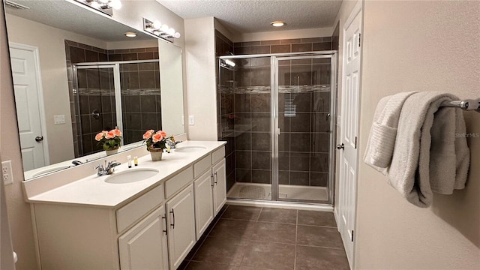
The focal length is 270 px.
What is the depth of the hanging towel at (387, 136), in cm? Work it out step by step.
Endpoints: (410, 91), (379, 172)
Actual span ≈ 26.9 cm
Span in the image = sqrt((410 - 379)^2 + (172 - 91)^2) = 87 px
Depth = focal length * actual span / span in the image = 270 * 26.9 / 87 = 83.5 cm
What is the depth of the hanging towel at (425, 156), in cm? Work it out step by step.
Endpoints: (426, 91), (426, 207)
Actual span ≈ 30.4 cm
Span in the image = 207 - 91 = 116 px
Depth = focal length * actual span / span in the image = 270 * 30.4 / 116 = 70.8 cm
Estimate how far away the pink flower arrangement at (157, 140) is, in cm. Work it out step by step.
Endpoints: (144, 140), (174, 140)
Actual span ≈ 27.1 cm
Span in the image = 174 - 144 = 30 px
Depth = focal length * actual span / span in the image = 270 * 27.1 / 30 = 243.9 cm
